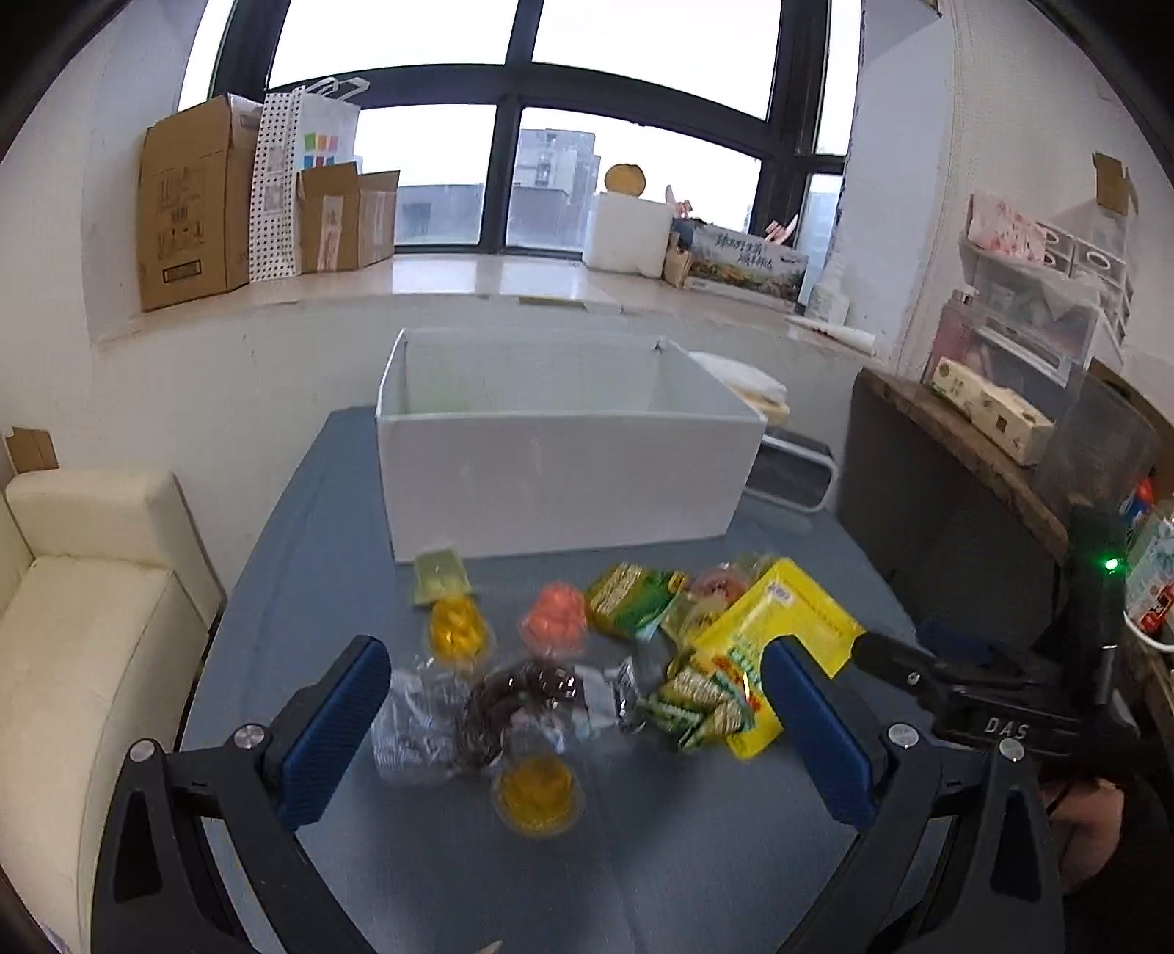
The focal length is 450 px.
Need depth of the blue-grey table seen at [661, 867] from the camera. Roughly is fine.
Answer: 17 cm.
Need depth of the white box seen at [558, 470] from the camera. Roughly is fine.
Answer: 30 cm.
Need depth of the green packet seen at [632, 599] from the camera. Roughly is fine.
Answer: 29 cm.
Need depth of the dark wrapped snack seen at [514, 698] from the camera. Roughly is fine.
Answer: 23 cm.
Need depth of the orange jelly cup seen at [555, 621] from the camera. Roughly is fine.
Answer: 27 cm.
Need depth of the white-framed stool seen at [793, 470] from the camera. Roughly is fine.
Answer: 43 cm.
